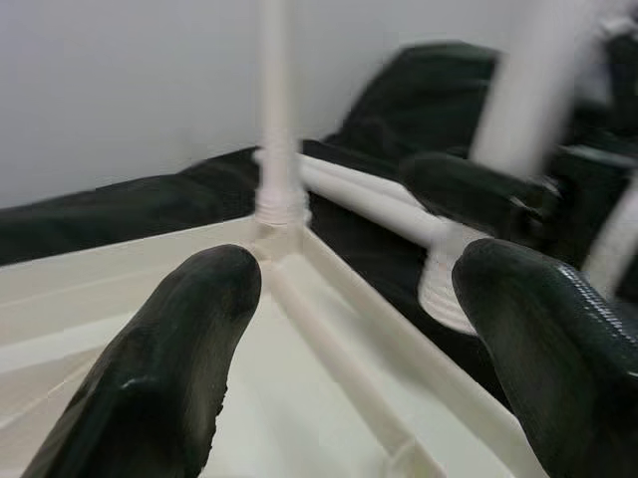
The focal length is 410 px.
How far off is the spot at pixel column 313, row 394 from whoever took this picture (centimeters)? 22.8 centimeters
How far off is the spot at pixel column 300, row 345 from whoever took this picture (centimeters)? 26.7 centimeters
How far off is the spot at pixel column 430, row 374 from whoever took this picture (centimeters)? 23.3 centimeters
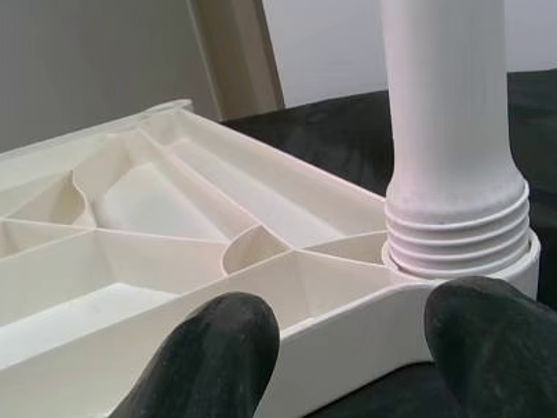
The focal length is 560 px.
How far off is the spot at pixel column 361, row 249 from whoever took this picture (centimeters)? 20.0 centimeters
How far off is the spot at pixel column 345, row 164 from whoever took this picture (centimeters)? 36.0 centimeters
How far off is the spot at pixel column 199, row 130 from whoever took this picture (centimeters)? 43.8 centimeters
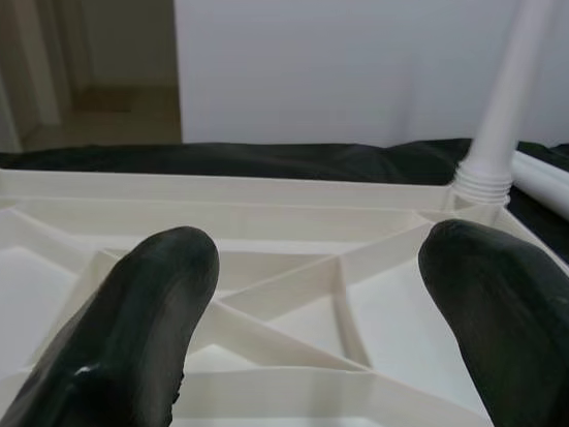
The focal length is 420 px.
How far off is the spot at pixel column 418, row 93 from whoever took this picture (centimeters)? 56.5 centimeters
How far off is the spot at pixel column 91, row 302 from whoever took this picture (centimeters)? 6.5 centimeters
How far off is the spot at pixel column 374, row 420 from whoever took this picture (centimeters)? 19.3 centimeters
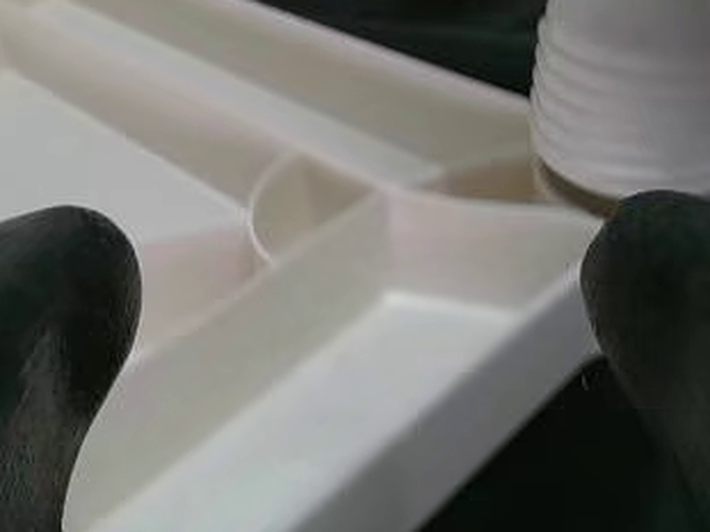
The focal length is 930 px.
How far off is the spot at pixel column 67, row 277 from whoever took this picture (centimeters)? 8.3 centimeters
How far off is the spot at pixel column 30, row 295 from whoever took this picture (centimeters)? 7.6 centimeters
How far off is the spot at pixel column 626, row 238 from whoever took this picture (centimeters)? 9.7 centimeters
